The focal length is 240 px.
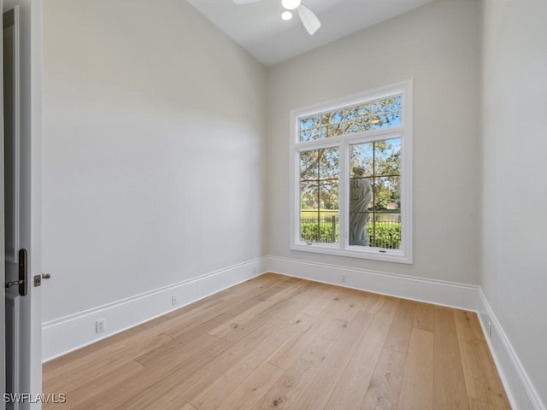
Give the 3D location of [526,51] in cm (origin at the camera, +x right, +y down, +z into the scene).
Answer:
(147, -89, 138)

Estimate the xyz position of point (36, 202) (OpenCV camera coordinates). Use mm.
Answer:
(-1055, -10, 1063)

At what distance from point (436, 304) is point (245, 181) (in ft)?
10.2

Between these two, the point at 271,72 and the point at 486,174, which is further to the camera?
the point at 271,72

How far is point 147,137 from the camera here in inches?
101

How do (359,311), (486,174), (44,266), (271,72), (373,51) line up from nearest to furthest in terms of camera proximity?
1. (44,266)
2. (486,174)
3. (359,311)
4. (373,51)
5. (271,72)

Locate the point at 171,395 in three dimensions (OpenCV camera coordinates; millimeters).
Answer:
(-669, 1245, 1565)

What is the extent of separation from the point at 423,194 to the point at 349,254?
4.25 ft

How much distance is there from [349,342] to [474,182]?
7.53 ft

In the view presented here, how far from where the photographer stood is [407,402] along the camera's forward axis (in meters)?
1.51

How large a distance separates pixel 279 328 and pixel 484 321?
2.01m

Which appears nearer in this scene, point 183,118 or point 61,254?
point 61,254

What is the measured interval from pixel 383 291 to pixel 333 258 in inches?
31.8

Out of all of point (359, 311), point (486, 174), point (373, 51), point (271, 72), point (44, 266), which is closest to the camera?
point (44, 266)

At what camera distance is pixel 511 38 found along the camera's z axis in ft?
5.35

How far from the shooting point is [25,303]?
3.39 feet

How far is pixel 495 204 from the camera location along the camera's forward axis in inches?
79.8

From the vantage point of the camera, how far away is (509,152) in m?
1.67

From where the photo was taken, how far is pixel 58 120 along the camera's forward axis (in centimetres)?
196

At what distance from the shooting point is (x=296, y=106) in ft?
13.6

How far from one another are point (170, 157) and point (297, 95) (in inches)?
98.2

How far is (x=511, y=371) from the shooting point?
153 cm

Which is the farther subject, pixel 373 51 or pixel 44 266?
pixel 373 51
